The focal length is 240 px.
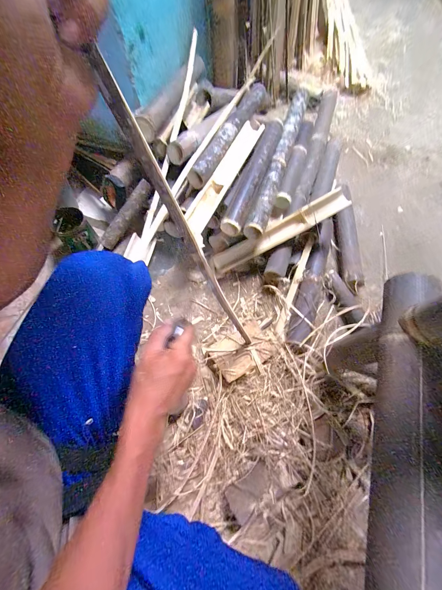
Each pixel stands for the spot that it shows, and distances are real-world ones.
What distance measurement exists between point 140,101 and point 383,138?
3.463ft

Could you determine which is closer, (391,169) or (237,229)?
(237,229)

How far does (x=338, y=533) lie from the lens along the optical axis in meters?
0.520

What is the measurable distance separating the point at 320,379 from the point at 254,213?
487mm

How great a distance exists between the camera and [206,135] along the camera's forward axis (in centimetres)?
72.3

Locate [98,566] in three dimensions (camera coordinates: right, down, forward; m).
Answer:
(-0.126, 0.279, 0.243)

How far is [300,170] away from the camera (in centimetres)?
82.7

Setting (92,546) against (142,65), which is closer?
(92,546)

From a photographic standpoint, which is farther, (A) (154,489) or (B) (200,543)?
(A) (154,489)

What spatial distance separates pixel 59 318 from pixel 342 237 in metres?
0.848

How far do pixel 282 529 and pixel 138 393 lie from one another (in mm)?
523

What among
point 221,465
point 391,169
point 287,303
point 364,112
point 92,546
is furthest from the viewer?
point 364,112

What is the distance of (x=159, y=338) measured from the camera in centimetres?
33.1

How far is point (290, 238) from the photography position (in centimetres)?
73.4

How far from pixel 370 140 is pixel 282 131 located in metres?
0.561

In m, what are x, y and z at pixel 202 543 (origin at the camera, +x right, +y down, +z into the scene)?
(-0.030, 0.406, 0.387)

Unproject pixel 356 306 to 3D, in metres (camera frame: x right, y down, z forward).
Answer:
(0.400, 0.032, 0.700)

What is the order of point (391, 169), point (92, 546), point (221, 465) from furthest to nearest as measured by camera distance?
point (391, 169), point (221, 465), point (92, 546)

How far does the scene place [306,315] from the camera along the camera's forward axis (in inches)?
26.98

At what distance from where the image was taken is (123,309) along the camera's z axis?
35.9 centimetres

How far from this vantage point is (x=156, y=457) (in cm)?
59.4

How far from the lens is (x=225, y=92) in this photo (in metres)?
0.842

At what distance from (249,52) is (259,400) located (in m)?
1.496
